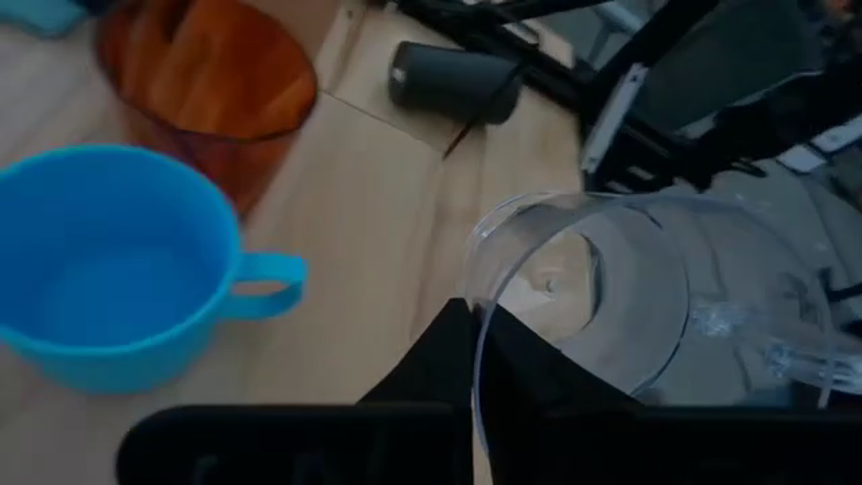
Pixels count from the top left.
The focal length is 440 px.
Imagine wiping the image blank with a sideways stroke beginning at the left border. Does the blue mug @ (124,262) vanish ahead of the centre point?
yes
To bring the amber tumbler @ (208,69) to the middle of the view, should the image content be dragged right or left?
right
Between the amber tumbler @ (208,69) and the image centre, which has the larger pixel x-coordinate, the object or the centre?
the centre
